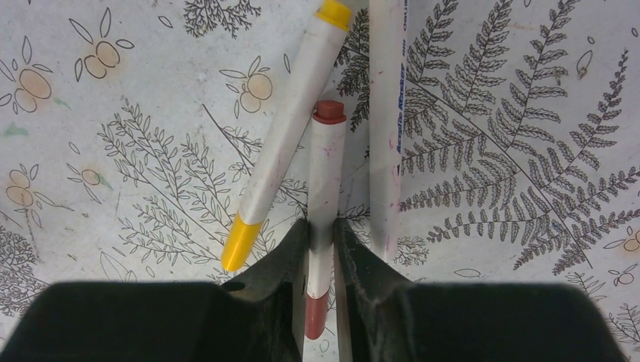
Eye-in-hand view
Less than 8 centimetres between the lens and the spot at pixel column 611, row 18?
no
I need to know: is the spot at pixel column 382, row 62 nearer the camera than the spot at pixel column 180, row 245 is?
yes
Does the spot at pixel column 364, row 138 fall at a range of less than 10 centimetres from the camera?
no
So how far is the spot at pixel column 611, row 18 from the spot at pixel column 288, row 296 (cm)? Roughly is fine.
14
Which is closest to the camera between the spot at pixel column 241, row 262 and the spot at pixel column 288, row 296?
spot at pixel column 288, row 296
Give me the range from the camera to the spot at pixel column 398, row 58. I need it in cm. Roughly is fine.
11
